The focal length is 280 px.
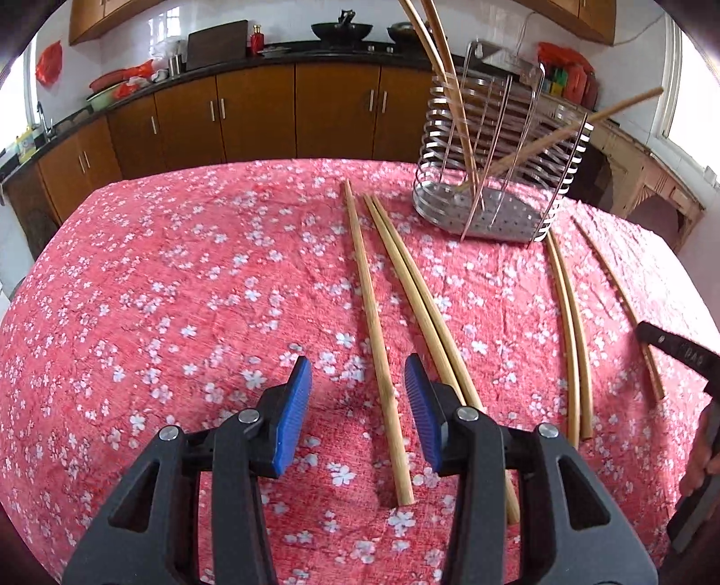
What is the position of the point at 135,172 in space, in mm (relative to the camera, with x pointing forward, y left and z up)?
(1131, 1334, 713)

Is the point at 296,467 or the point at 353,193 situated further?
the point at 353,193

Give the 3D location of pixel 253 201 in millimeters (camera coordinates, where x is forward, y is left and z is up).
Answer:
(237, 99, 85)

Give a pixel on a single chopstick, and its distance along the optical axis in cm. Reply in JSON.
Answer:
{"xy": [374, 324], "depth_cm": 15.2}

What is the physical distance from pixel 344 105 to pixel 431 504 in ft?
4.422

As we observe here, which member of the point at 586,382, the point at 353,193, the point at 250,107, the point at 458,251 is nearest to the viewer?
the point at 586,382

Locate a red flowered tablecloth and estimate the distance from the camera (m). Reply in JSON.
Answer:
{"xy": [180, 279], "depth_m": 0.169}

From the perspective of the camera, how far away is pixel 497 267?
20.0 cm

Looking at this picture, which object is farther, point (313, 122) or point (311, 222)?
point (313, 122)

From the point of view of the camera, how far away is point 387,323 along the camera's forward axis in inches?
6.28

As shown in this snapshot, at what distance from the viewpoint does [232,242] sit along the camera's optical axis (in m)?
0.198

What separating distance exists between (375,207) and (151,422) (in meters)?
0.228

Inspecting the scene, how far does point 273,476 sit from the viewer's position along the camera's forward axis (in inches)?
2.43

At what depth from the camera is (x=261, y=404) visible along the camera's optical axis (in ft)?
0.273

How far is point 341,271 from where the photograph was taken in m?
0.184

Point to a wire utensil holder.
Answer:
[495,171]

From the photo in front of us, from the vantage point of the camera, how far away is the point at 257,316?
0.510 feet

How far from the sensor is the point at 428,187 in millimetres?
250

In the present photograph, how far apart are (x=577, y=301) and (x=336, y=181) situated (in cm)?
25.5

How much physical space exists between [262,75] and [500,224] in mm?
1252
